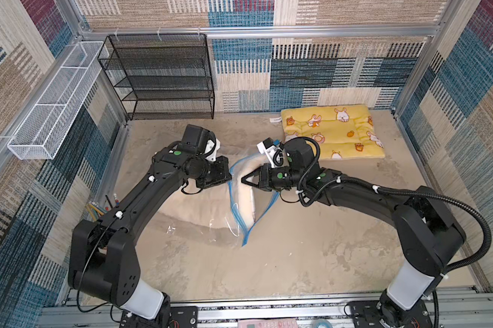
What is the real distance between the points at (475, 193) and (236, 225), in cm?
71.3
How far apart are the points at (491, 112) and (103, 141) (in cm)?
127.6
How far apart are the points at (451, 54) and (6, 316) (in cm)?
142.6
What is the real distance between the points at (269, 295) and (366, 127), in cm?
71.8
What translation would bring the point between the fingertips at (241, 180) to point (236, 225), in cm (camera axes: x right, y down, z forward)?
-1.5, 12.2, -3.2
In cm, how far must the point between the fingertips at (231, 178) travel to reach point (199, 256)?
25.6
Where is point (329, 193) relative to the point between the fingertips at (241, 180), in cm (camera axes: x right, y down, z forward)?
20.3, 0.6, -18.8
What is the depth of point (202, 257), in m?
0.858
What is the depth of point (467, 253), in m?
0.892
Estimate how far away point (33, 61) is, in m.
0.754
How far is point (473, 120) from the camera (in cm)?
84.6
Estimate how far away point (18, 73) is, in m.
0.707
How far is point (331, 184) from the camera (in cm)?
64.2
